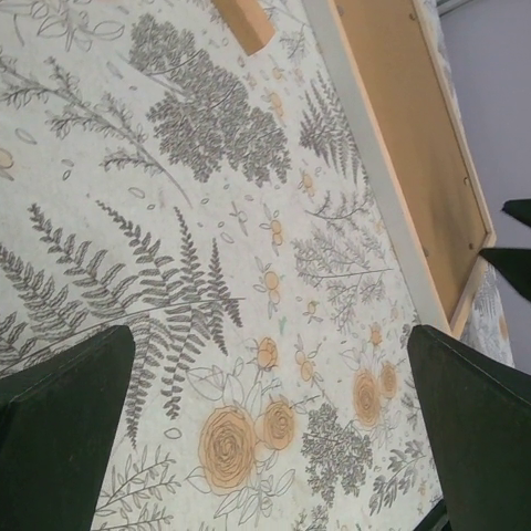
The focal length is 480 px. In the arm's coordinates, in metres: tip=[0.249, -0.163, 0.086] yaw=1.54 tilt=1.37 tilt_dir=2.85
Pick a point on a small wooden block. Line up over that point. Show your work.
Small wooden block: pixel (256, 24)
Going straight down, the gripper lands at: (122, 359)
Gap right in the image ≈ 0.054 m
Gap up in the image ≈ 0.221 m
Image right, in the arm's axes = (cos(yaw), sin(yaw)) = (cos(1.54), sin(1.54)) = (0.031, 1.000)
Image up, in the arm's axes = (-sin(yaw), cos(yaw)) = (-1.000, 0.031)
Move = gap right * image right + gap up * image up = 0.054 * (0.031, 1.000) + 0.221 * (-1.000, 0.031) = (-0.219, 0.061) m
New position = tip + move = (0.249, -0.163) + (-0.219, 0.061) = (0.030, -0.102) m
Distance to move = sqrt((-0.219)^2 + 0.061^2) = 0.227 m
Lined up before moving (within 0.02 m)? 0.227 >= 0.02, so no
